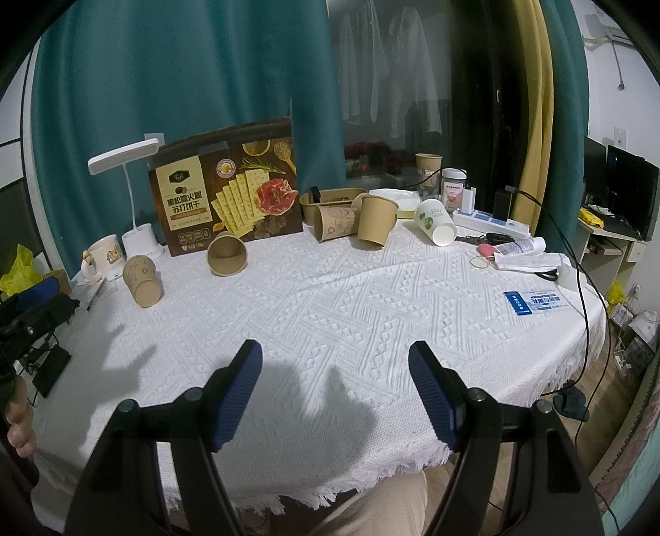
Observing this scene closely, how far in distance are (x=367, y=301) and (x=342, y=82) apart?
2.971 ft

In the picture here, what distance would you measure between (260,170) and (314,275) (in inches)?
10.05

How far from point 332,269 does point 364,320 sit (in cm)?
13.6

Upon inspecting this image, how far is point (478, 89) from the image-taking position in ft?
2.506

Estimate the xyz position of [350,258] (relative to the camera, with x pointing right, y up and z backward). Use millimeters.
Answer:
(31, 31, -448)

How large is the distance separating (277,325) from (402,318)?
15.9 centimetres

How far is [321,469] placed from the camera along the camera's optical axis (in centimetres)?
16.3

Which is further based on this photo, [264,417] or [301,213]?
[301,213]

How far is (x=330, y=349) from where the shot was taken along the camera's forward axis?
0.278 metres

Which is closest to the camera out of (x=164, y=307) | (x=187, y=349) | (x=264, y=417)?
(x=264, y=417)

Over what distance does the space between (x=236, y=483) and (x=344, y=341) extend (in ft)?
0.644

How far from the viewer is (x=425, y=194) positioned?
2.073 ft

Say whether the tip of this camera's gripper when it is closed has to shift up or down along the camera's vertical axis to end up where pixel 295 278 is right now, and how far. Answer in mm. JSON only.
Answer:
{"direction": "up", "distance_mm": 32}

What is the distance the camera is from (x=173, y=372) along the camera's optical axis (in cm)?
24.8

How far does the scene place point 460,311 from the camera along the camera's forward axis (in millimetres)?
305

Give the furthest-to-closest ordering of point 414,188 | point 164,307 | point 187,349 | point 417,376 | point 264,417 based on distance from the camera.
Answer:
point 414,188 → point 164,307 → point 187,349 → point 264,417 → point 417,376

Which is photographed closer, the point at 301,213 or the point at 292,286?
the point at 292,286

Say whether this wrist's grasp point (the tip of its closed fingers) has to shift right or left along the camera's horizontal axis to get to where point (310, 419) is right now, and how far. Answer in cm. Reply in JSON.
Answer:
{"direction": "left", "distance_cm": 2.2}

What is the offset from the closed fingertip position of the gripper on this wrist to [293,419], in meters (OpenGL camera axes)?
(-0.038, -0.097, -0.077)

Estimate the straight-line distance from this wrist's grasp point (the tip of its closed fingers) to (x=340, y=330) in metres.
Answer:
0.175

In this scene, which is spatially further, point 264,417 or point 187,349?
point 187,349

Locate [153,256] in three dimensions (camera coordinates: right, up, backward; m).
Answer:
(-0.449, 0.048, -0.514)

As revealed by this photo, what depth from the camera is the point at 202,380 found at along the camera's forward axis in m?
0.242

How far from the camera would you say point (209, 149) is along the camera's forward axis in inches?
16.70

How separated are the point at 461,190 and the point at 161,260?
738mm

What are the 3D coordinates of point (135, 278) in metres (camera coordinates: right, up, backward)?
(-0.336, -0.004, -0.335)

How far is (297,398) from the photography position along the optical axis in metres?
0.226
